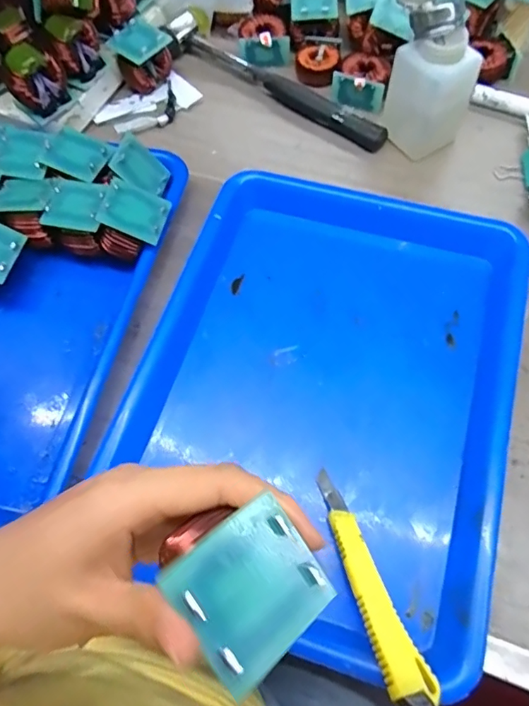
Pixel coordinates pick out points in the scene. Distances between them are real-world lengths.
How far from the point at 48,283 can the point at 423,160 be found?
1.162 ft

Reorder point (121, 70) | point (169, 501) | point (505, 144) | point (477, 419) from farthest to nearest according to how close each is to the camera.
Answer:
point (121, 70) > point (505, 144) > point (477, 419) > point (169, 501)

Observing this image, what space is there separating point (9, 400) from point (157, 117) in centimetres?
30.5

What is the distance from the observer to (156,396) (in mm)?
355

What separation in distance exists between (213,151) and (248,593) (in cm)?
42.5

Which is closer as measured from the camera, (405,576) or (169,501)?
(169,501)

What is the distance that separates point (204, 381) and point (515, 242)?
0.849ft

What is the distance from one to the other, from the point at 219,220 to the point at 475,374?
9.14 inches

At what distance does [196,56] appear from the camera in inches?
21.61

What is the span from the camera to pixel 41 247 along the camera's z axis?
16.38 inches

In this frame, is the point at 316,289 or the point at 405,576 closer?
the point at 405,576

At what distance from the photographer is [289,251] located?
1.361 ft

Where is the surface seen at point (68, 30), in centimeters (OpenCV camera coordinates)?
(-17.5, -28.9, 45.8)

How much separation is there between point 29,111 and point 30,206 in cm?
14.4

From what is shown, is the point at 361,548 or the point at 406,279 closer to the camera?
the point at 361,548

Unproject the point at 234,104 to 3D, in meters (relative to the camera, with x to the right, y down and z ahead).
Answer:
(-0.030, -0.246, 0.501)

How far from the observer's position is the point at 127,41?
504 millimetres

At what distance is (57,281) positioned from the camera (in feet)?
1.354

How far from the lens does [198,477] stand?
0.174 metres

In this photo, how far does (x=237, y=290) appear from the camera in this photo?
406mm

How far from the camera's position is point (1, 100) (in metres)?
0.487

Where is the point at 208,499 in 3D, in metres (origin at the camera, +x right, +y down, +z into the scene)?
(-0.020, 0.052, 0.173)

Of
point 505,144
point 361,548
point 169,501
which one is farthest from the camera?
point 505,144
